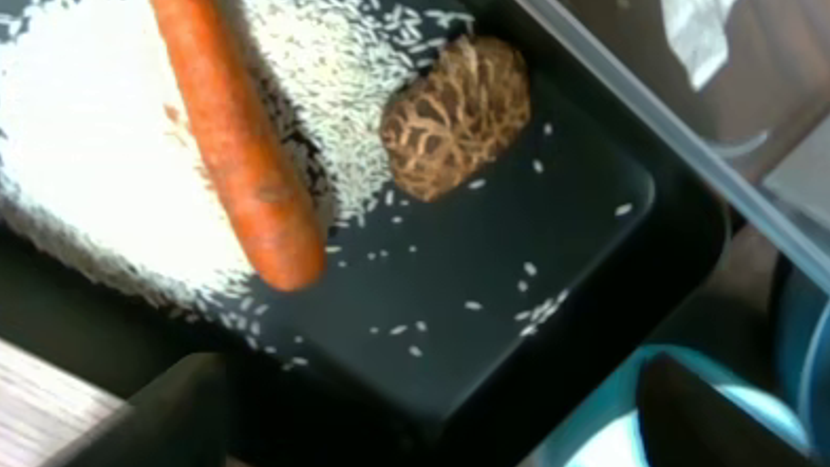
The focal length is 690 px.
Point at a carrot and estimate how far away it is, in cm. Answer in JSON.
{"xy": [262, 189], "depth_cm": 22.8}
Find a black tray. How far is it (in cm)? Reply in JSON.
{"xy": [393, 440], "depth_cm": 30.8}
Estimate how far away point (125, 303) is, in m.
0.262
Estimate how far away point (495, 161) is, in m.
0.271
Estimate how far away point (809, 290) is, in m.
0.279
